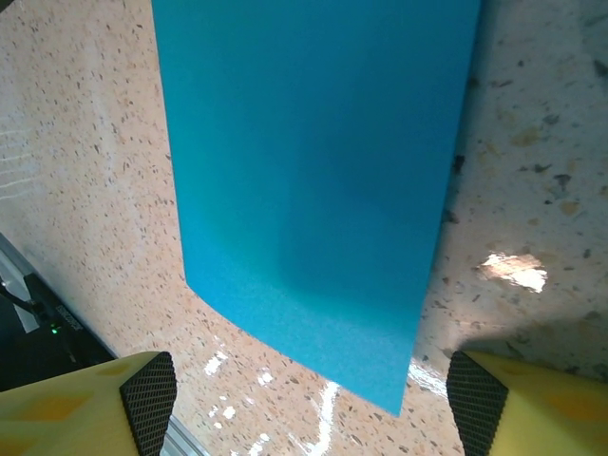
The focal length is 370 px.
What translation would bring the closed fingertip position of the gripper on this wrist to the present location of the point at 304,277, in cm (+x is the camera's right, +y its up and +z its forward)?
(-0.2, 2.1, 1.8)

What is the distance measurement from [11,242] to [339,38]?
49.1cm

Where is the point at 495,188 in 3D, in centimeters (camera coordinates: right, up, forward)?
(3.7, 0.8, 7.1)

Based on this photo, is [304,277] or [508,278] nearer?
[508,278]

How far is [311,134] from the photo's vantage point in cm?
9.2

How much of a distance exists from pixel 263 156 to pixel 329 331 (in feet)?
0.18

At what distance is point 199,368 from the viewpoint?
20.1cm

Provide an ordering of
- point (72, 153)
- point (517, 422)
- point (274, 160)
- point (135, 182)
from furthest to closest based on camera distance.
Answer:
point (72, 153) → point (135, 182) → point (274, 160) → point (517, 422)

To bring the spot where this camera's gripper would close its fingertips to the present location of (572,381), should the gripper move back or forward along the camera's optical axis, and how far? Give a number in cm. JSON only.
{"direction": "back", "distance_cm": 2.2}

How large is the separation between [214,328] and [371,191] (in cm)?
11.5

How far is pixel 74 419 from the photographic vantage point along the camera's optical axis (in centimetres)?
6.0

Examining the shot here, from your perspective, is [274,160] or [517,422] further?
[274,160]

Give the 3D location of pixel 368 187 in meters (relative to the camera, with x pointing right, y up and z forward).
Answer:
(0.015, 0.010, 0.087)

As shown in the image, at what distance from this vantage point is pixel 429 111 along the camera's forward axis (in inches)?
2.85

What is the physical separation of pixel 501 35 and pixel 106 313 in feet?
0.98

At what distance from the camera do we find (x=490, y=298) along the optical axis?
0.08 metres

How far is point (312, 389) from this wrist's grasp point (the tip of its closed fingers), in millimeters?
51

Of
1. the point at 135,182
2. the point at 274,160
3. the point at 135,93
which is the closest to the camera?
the point at 274,160

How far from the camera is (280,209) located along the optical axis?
0.354 feet

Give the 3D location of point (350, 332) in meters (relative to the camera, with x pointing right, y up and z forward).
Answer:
(0.013, -0.029, 0.107)

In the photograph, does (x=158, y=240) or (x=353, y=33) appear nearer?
(x=353, y=33)

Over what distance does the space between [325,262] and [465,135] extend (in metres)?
0.05

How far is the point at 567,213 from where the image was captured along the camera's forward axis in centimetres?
6.5

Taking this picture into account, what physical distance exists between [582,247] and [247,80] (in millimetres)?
84

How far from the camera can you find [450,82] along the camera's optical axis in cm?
6.8

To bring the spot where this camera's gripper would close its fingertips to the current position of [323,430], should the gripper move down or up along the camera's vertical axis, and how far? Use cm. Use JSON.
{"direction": "down", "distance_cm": 4.3}

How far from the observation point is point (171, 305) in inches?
7.58
